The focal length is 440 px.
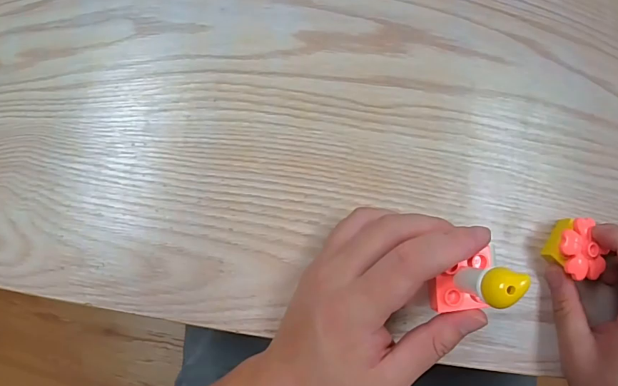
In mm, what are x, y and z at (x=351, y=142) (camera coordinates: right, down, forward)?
(29, -35, 301)

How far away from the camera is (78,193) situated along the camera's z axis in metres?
0.304

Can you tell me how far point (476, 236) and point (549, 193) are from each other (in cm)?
13.0

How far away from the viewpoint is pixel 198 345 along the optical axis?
0.424 m

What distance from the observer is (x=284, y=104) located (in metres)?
0.307

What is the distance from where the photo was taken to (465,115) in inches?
11.83

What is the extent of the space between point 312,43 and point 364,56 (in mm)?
38

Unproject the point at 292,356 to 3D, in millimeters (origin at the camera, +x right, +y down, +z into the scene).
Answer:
(-8, 89, 229)

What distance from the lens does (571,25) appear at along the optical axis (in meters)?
0.308

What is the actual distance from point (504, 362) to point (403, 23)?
0.254 meters

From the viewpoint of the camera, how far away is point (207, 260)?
0.294m

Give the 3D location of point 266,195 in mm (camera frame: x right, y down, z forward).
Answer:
(-28, 1, 297)

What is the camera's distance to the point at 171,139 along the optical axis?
307 mm

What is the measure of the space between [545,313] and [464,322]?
0.115 m

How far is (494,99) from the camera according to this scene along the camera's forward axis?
30.0cm

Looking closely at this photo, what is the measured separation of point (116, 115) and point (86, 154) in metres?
0.038

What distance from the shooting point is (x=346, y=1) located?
314mm
